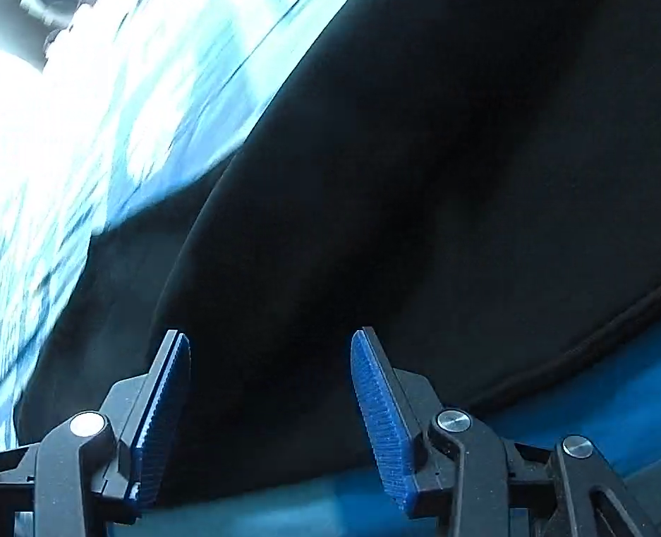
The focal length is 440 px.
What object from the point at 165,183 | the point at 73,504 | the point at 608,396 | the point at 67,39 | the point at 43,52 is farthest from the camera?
the point at 43,52

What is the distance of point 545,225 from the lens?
5.28 inches

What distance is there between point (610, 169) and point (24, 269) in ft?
3.355

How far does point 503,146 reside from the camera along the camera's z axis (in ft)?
0.489

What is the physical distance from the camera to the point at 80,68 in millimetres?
996

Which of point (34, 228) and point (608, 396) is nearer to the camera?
point (608, 396)

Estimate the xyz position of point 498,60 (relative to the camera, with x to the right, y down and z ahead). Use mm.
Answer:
(65, -75, 140)

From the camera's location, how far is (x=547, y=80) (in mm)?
140

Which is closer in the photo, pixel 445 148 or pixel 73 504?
pixel 73 504

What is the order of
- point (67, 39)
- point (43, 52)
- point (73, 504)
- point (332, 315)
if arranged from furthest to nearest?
point (43, 52)
point (67, 39)
point (332, 315)
point (73, 504)

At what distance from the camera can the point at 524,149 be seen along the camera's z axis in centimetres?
14.3

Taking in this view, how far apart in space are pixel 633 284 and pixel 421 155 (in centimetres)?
8.9

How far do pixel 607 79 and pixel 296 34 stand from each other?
0.213 metres

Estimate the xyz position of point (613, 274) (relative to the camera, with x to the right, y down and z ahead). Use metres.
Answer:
(0.090, 0.004, 0.115)

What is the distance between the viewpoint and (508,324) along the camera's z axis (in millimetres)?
135

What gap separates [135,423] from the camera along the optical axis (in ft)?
0.253

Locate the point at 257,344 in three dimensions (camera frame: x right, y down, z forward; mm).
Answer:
(-31, 33, 183)

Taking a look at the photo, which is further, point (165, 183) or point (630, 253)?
point (165, 183)

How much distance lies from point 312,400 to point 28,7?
2.864 m

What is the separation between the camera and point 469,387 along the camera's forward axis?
0.458ft

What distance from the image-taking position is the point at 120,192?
42.9 cm

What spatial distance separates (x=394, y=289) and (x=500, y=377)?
5.5 centimetres
